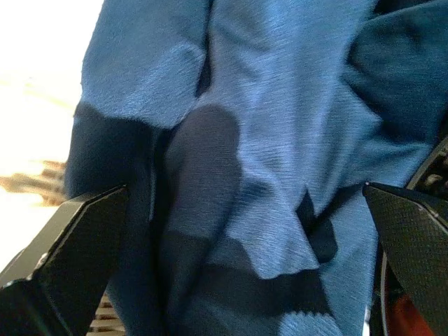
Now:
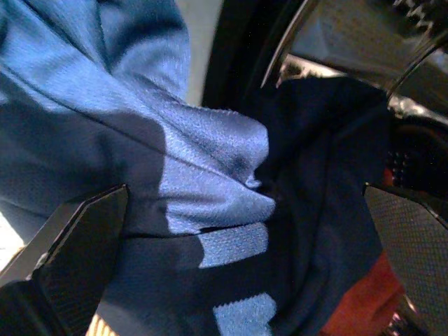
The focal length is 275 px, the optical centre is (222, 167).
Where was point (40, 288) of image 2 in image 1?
on the gripper
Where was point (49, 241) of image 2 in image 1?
on the gripper
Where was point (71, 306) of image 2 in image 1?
on the gripper
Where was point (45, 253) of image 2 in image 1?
on the gripper
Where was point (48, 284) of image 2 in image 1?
on the gripper
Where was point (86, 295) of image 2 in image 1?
on the gripper
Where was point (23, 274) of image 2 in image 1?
on the gripper
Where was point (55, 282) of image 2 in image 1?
on the gripper
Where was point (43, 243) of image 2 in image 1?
on the gripper
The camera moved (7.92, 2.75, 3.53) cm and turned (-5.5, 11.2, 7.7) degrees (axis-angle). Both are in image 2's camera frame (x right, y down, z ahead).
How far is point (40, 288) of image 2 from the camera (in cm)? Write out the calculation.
In image 1: it moves with the camera, so can't triangulate
Estimated depth ≈ 6.0 cm
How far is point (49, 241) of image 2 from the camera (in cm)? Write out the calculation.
In image 1: it moves with the camera, so can't triangulate
Estimated depth ≈ 6.8 cm
